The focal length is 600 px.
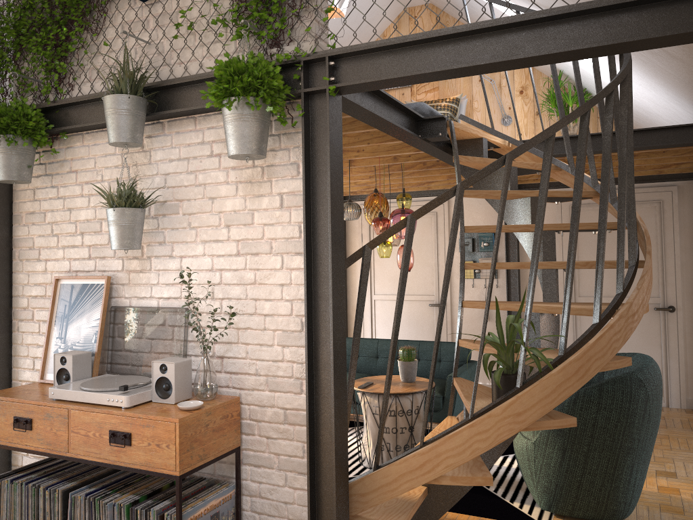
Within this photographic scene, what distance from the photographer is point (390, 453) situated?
4483 millimetres

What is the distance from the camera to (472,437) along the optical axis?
8.44 feet

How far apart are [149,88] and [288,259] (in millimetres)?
1162

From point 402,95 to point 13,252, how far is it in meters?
5.15

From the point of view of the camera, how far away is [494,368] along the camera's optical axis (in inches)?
277

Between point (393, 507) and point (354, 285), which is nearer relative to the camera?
point (393, 507)

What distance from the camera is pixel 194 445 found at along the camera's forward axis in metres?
2.54

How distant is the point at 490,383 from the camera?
7049mm

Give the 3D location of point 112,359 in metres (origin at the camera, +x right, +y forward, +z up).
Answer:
(-1.25, 3.20, -0.67)

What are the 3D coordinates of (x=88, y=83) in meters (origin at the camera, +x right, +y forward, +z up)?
(-1.45, 3.38, 0.85)

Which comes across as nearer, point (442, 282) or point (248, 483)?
point (248, 483)

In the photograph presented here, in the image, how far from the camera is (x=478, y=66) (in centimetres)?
234

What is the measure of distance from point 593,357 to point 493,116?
15.9 ft

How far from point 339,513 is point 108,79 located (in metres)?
2.36

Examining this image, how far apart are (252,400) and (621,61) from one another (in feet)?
9.28

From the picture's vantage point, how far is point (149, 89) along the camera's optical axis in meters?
3.07

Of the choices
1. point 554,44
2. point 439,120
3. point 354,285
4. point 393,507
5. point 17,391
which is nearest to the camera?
point 554,44

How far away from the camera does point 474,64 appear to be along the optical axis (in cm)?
234

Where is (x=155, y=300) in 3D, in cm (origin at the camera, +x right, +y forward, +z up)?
(-99, 312, -34)

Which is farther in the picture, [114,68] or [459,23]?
[459,23]

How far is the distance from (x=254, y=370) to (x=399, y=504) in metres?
0.95

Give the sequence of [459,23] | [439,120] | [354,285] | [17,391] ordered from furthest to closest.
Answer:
[354,285] > [459,23] > [439,120] > [17,391]

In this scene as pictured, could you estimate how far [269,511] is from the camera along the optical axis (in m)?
2.79
